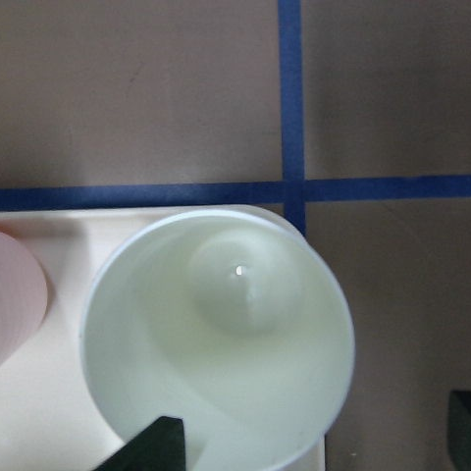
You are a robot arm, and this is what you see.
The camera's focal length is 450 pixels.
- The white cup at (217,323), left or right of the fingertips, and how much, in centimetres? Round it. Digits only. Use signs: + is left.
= +4
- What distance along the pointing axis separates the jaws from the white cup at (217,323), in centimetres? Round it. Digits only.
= 5
